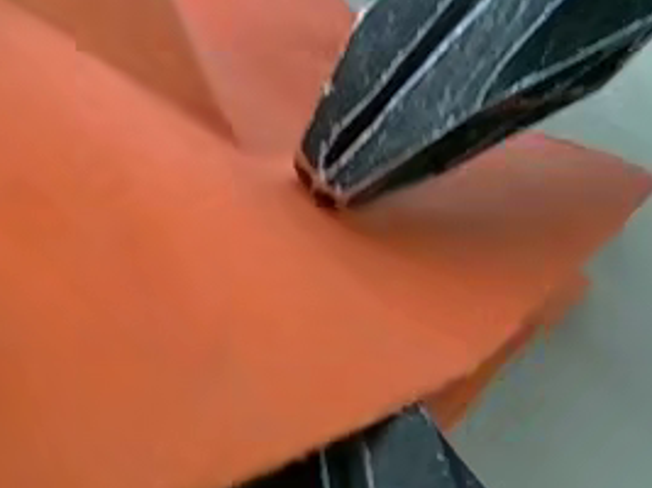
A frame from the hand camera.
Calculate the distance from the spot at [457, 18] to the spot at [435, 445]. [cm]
around 5.3 cm
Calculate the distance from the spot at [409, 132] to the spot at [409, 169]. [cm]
around 0.5 cm
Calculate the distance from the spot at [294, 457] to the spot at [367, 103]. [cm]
around 4.7 cm
